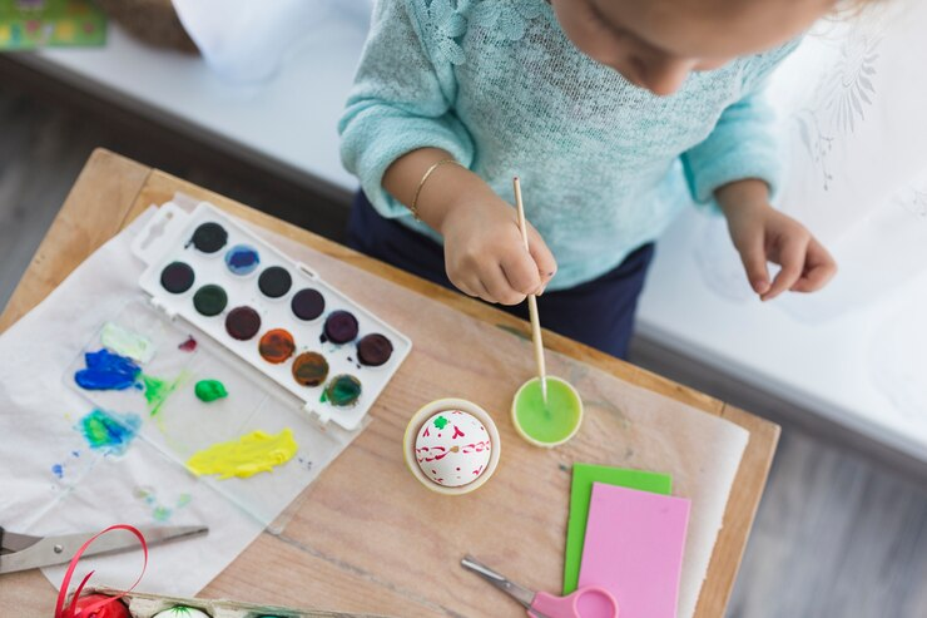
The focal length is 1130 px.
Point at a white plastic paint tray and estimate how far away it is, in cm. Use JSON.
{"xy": [271, 310], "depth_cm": 78.0}
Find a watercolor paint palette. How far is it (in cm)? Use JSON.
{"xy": [193, 419], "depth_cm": 75.6}
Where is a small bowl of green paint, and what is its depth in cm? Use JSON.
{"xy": [548, 413], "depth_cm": 76.3}
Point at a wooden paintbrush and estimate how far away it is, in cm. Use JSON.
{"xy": [533, 298], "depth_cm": 72.8}
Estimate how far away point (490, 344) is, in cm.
77.8
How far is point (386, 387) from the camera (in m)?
0.764
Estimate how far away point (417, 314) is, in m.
0.784
